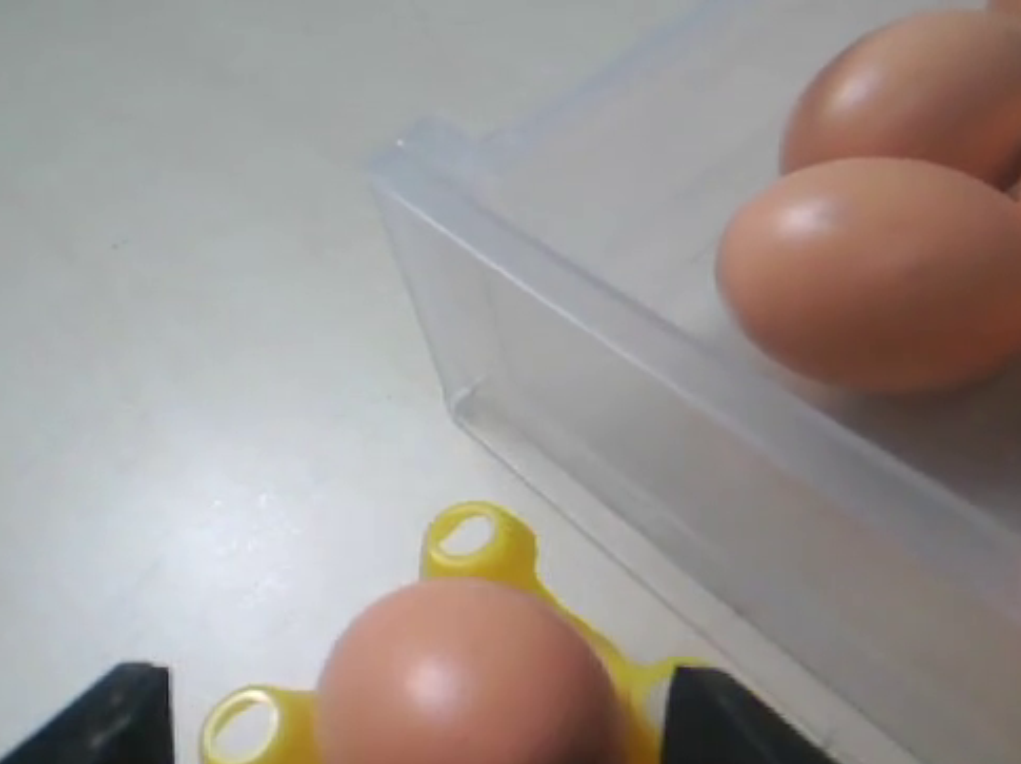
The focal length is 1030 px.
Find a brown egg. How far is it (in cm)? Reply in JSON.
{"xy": [466, 710], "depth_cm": 12.4}
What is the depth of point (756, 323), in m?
0.196
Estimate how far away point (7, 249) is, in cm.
35.4
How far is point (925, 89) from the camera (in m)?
0.200
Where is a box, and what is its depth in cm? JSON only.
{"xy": [864, 531], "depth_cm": 13.2}
